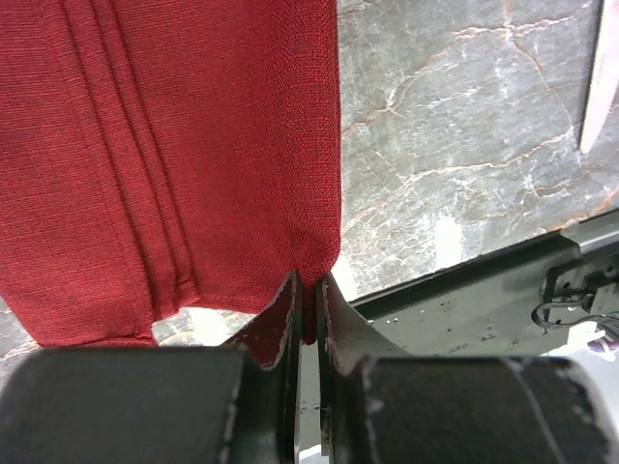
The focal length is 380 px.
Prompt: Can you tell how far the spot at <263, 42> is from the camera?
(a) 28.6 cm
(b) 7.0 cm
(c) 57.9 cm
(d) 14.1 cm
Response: d

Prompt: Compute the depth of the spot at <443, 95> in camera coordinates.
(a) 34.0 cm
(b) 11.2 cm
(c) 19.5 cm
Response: c

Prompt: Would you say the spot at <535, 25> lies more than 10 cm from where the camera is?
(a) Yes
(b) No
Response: a

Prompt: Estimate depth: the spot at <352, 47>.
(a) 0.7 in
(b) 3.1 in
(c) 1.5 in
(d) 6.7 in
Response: d

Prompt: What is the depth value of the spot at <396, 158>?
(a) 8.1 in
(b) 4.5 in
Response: a

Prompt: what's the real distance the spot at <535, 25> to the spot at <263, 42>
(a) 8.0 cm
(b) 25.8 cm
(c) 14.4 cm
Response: c

